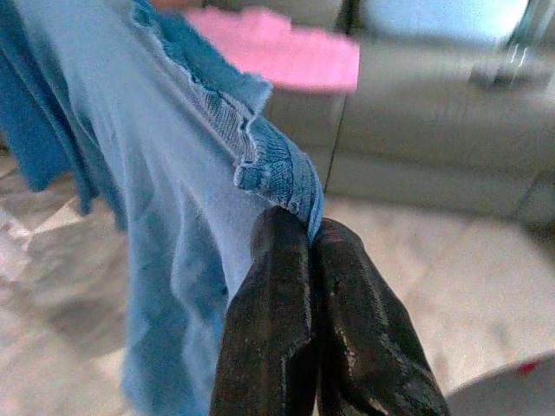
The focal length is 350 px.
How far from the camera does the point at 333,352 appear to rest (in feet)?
0.191

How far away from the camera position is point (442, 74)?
92.1 cm

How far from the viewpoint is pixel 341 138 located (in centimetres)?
94.1

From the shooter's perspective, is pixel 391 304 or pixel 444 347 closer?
pixel 391 304

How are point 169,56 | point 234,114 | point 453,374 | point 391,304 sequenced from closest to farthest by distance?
1. point 391,304
2. point 234,114
3. point 169,56
4. point 453,374

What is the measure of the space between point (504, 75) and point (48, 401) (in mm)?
1308

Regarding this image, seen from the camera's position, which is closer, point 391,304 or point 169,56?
point 391,304

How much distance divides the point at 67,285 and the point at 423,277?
0.941 meters

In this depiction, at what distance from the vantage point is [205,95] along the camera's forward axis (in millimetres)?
109

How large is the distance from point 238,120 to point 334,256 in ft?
0.159

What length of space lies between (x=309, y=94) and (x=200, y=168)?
76.6 centimetres

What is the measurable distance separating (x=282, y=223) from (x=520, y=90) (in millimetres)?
1021

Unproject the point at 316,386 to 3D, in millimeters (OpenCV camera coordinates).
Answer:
(6, 30, 58)

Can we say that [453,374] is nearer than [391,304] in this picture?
No

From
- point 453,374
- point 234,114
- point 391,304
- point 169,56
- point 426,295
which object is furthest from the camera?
point 426,295

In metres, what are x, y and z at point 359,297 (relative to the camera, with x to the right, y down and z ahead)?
(0.014, 0.016, 0.062)

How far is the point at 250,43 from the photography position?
0.946 m

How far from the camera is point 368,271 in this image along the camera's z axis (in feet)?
0.223

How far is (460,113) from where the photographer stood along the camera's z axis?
84.3 centimetres

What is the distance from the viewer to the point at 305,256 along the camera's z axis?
0.072 m

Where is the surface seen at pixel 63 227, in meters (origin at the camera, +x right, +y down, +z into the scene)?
(-0.634, 0.063, 1.030)

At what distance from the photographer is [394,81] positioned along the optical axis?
2.907 ft

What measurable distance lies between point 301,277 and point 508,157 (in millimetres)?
1044
